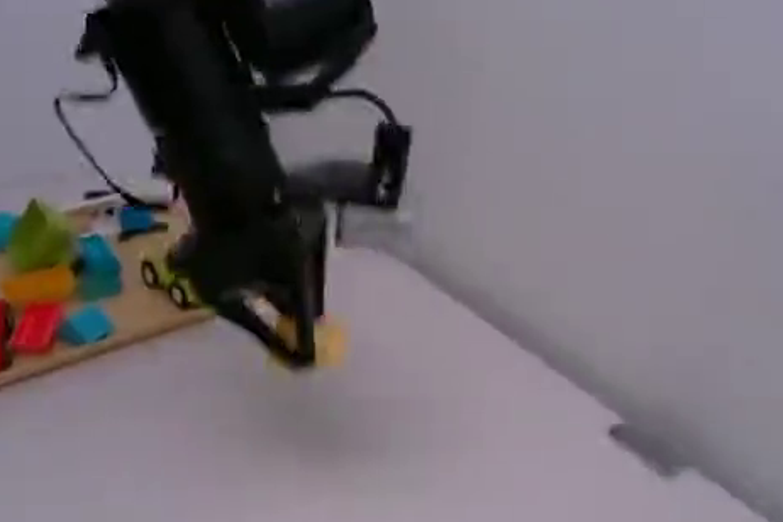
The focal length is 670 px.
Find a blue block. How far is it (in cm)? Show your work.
Location: (85, 326)
Edge pixels: (62, 336), (109, 317)
Apparent size = sqrt((109 - 62)**2 + (336 - 317)**2) = 51 px
Real size ~ 4.4 cm
Depth = focal length * real size / apparent size = 670 * 4.4 / 51 = 57.8 cm
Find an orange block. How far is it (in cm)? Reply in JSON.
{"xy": [48, 283], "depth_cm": 63.0}
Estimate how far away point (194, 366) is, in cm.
59.0
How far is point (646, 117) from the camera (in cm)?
51.6
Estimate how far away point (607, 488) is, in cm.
52.2
